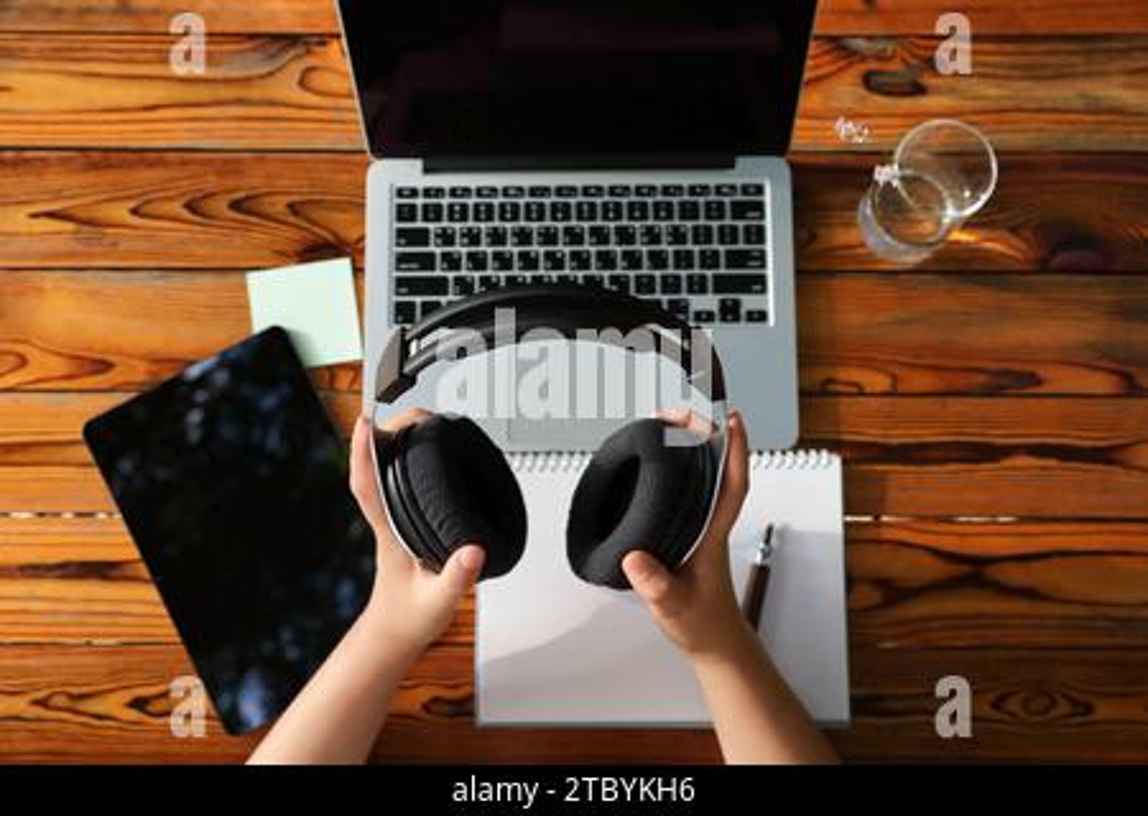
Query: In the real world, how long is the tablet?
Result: About 24 centimeters, I think.
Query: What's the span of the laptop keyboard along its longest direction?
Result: Somewhere around 25 centimeters.
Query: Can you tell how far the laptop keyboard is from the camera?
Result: Roughly 111 centimeters from the viewpoint.
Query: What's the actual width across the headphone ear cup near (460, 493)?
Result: Somewhere near 7 centimeters.
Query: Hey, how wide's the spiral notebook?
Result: 25 centimeters
